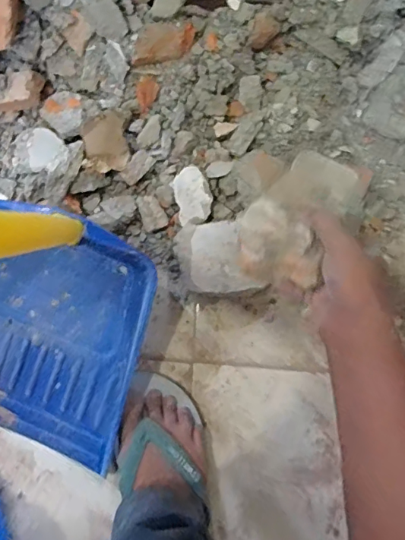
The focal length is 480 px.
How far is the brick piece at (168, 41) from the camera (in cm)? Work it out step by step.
Edge pixels: (134, 45), (195, 38)
True size ≈ 7.8 cm
Apparent size = √((195 − 134)² + (45 − 38)²) = 61 px
Distance = focal length × true size ÷ apparent size = 480 × 7.8 ÷ 61 = 61.4 cm
